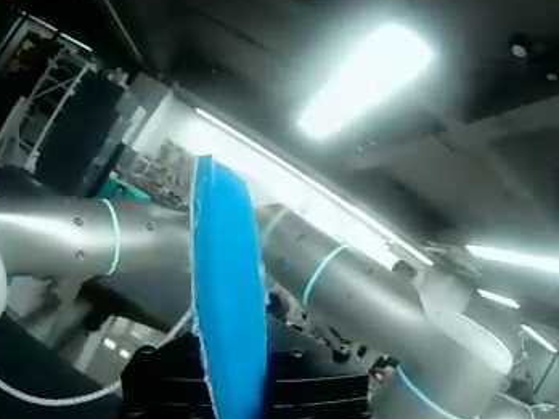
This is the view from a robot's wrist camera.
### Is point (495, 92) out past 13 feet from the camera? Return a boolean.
false

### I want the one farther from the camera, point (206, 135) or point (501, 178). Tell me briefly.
As for point (206, 135) and point (501, 178), the farther away is point (206, 135).

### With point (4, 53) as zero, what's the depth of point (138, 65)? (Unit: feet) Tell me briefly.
Point (138, 65) is more remote from the camera than point (4, 53) by 4.4 feet.

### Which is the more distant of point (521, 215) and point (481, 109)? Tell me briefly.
Between point (521, 215) and point (481, 109), the object deeper in the scene is point (521, 215).

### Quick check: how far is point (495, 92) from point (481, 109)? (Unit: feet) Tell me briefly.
The distance from point (495, 92) to point (481, 109) is 0.8 feet.

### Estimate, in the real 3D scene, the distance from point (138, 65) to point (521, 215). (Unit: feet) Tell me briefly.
Measured in 3D, the distance from point (138, 65) to point (521, 215) is 16.0 feet.

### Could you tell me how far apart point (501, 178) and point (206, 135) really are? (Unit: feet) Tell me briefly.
Going straight from point (501, 178) to point (206, 135) covers 11.2 feet.

